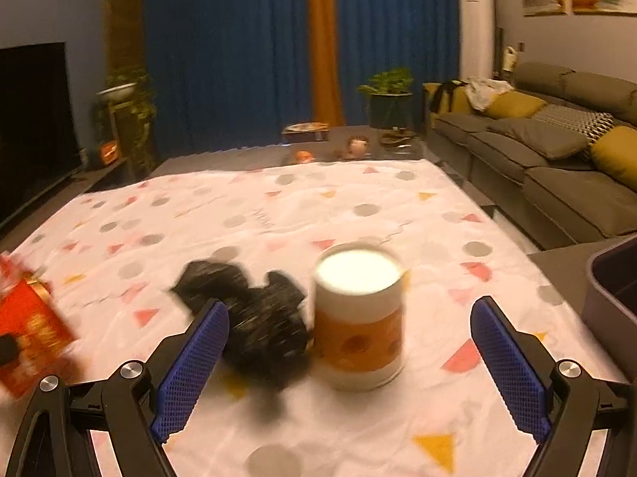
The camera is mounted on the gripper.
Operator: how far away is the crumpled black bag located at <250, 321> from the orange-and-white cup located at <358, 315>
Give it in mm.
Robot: approximately 67 millimeters
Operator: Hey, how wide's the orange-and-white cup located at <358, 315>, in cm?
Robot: approximately 5.4 centimeters
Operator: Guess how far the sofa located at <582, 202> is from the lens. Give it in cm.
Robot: approximately 105.7 centimeters
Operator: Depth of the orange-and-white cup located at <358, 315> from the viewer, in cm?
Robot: approximately 17.3 centimeters
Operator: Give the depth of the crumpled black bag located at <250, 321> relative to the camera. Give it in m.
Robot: approximately 0.185 meters
